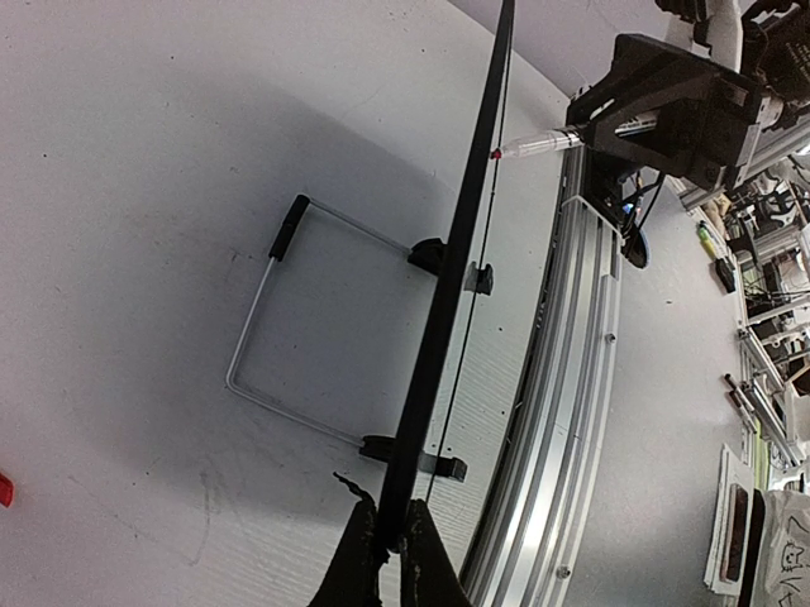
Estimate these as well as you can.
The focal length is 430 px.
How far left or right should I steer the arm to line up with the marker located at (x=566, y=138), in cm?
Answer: Looks like 7.7 centimeters right.
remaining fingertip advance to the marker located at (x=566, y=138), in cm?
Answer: 12.7 centimeters ahead.
